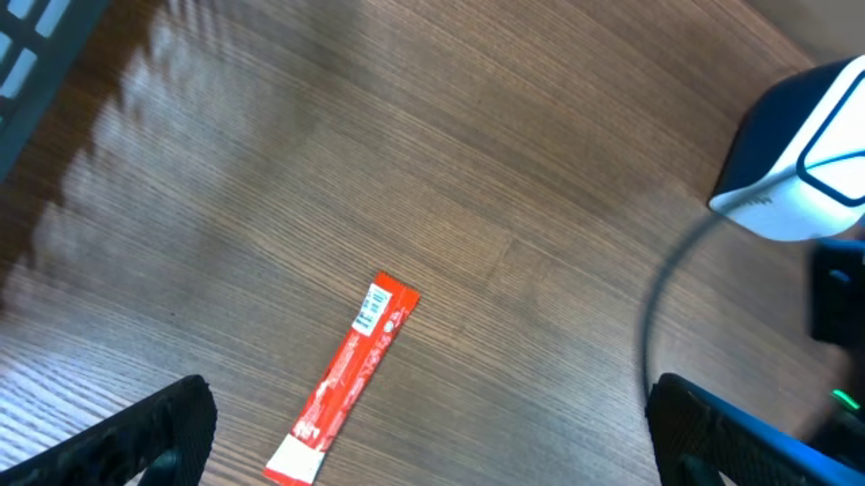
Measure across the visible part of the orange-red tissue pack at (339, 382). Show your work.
Real size ≈ 2.7 cm
Edge pixels: (325, 374), (358, 394)
Size in pixels = √((358 - 325)² + (394 - 374)²) = 39 px
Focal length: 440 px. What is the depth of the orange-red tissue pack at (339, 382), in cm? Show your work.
Distance = focal length · real size / size in pixels = 440 · 2.7 / 39 = 30.5 cm
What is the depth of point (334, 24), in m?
0.306
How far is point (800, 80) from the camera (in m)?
0.326
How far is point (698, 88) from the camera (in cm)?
37.1
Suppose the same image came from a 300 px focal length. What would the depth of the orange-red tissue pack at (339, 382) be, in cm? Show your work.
Distance = focal length · real size / size in pixels = 300 · 2.7 / 39 = 20.8 cm
